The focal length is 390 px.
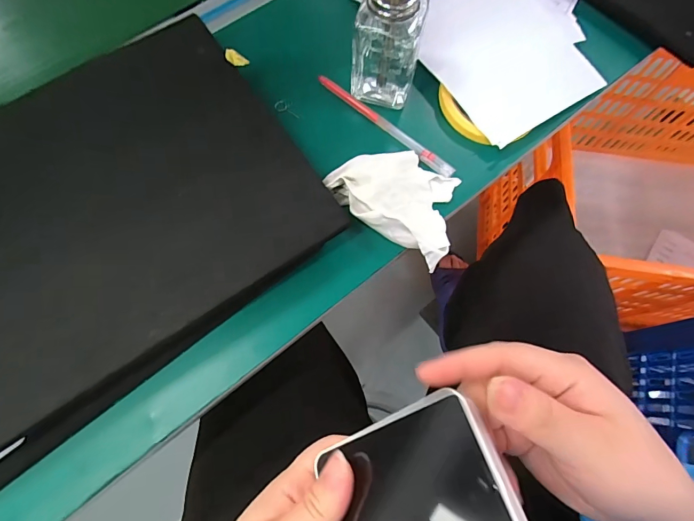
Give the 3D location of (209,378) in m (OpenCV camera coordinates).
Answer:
(-0.104, 0.089, 0.296)

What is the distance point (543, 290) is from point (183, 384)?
355mm

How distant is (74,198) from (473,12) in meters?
0.435

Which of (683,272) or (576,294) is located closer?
(576,294)

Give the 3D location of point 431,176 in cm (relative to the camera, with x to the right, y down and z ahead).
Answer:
(7.4, -7.3, 34.2)

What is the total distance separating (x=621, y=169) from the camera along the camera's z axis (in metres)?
0.979

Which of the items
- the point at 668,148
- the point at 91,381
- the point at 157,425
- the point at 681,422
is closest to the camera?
the point at 91,381

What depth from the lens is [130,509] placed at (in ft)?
2.959

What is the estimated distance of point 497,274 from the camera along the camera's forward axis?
44.0 cm

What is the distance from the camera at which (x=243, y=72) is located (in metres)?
0.345

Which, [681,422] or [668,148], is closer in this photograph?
[681,422]

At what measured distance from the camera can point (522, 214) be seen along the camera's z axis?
19.50 inches

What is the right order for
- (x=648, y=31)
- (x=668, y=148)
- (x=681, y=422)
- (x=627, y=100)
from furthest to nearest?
(x=668, y=148) → (x=627, y=100) → (x=681, y=422) → (x=648, y=31)

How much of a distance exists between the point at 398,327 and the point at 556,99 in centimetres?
66.7

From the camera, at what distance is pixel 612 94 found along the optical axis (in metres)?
0.821

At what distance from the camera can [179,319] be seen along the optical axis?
271 mm

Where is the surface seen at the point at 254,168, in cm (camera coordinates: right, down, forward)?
(-7.5, -7.5, 32.2)

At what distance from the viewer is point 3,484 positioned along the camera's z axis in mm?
270

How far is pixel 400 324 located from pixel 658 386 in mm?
506

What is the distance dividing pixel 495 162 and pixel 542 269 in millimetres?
141

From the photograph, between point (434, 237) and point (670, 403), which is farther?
point (670, 403)

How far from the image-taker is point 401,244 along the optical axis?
324 mm

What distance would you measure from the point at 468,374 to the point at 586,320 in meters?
0.274
